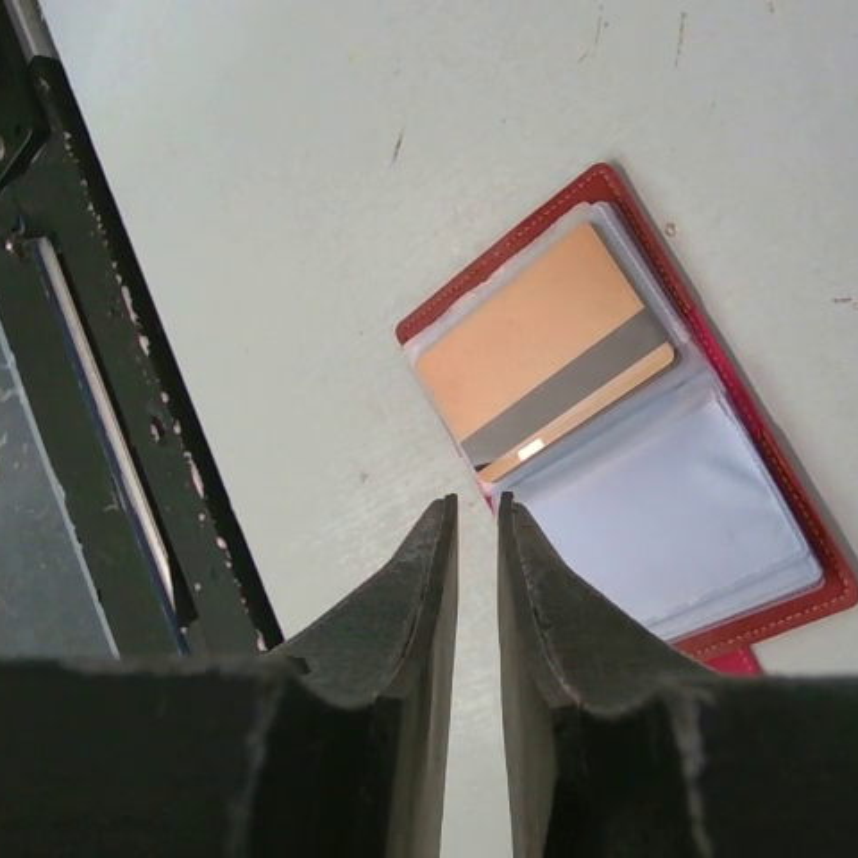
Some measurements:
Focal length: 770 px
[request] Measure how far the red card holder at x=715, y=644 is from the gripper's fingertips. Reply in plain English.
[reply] From the end effector fingertips to the red card holder at x=715, y=644 it is 0.136 m.
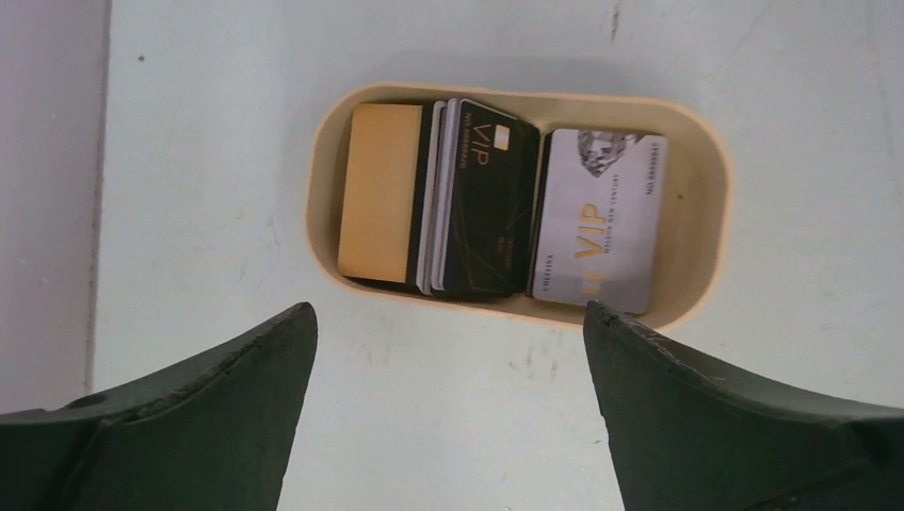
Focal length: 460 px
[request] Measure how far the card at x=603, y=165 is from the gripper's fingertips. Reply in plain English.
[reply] From the end effector fingertips to the card at x=603, y=165 it is 0.121 m.
